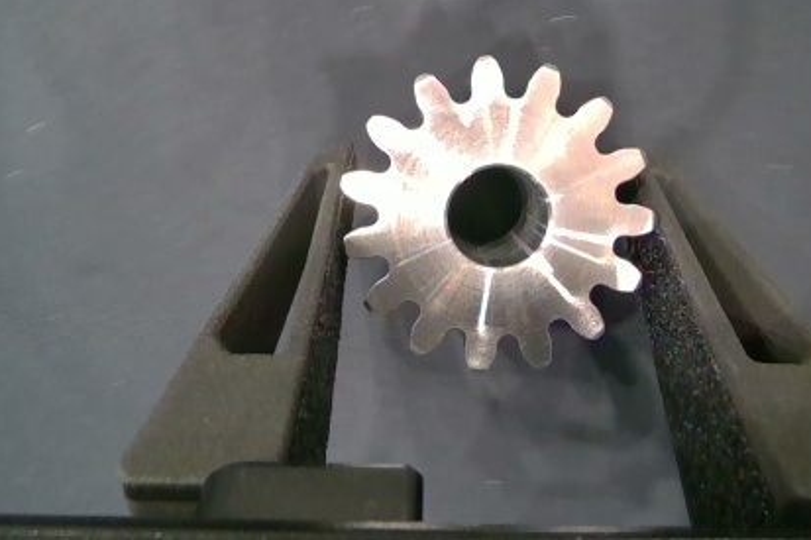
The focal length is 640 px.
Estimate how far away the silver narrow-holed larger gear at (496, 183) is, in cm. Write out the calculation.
Actual span ≈ 4.4 cm
Endpoints: (492, 57), (502, 336)
Apparent span = √((502 - 492)² + (336 - 57)²) = 279 px
Depth = focal length × actual span / apparent span = 640 × 4.4 / 279 = 10.1 cm
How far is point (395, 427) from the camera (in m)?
0.145
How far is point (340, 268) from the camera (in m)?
0.100
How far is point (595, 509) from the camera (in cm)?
14.7
